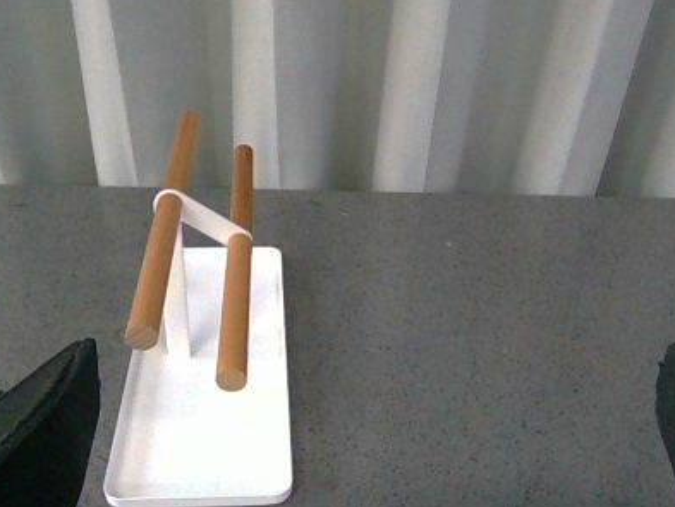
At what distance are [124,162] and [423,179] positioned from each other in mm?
304

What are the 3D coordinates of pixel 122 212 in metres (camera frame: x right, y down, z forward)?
(-0.207, -0.040, 0.651)

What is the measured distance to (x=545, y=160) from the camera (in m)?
0.721

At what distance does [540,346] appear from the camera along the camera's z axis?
525mm

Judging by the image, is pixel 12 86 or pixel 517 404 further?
pixel 12 86

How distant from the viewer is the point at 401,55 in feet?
2.073

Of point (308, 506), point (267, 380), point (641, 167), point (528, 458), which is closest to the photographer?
point (308, 506)

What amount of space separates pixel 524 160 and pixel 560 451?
0.376m

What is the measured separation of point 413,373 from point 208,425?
0.147m

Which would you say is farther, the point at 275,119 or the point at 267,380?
the point at 275,119

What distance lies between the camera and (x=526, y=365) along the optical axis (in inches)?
19.99

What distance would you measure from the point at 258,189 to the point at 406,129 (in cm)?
16.1

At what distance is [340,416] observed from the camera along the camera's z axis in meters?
0.454

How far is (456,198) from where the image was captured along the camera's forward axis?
2.336ft

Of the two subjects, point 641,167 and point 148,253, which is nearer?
point 148,253

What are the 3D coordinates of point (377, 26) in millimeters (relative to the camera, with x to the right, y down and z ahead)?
(37, -213, 638)

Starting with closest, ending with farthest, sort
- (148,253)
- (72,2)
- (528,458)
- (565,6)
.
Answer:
(148,253) < (528,458) < (72,2) < (565,6)

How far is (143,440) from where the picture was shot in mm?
423

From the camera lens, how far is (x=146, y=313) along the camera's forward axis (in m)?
0.318

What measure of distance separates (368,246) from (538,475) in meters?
0.262

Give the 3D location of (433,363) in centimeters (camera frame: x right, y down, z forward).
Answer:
(6.9, 7.9, 50.2)

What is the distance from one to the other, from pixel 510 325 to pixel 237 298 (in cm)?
25.4

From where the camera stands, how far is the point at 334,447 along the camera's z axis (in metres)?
0.432
